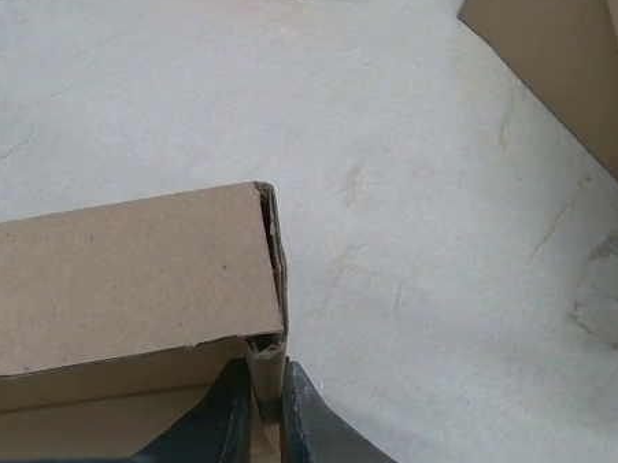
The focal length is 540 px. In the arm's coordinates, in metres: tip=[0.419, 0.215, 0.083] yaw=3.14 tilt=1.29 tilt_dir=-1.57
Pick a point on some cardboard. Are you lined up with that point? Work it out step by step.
Cardboard: at (602, 41)
Where the gripper would land, going straight down: (264, 371)
Offset right in the picture ≈ 0.138 m
Offset up in the picture ≈ 0.144 m
Picture right, in the arm's axes = (cos(yaw), sin(yaw)) = (cos(3.14), sin(3.14)) = (-1.000, 0.002)
Picture up, in the arm's axes = (-sin(yaw), cos(yaw)) = (-0.002, -1.000)
Move = offset right × picture right + offset up × picture up = 0.138 × (-1.000, 0.002) + 0.144 × (-0.002, -1.000) = (-0.138, -0.144) m
New position = tip + move = (0.419, 0.215) + (-0.138, -0.144) = (0.281, 0.071) m
Distance to move = √((-0.138)² + (-0.144)²) = 0.199 m
Lined up (within 0.02 m)? 0.199 ≥ 0.02, so no
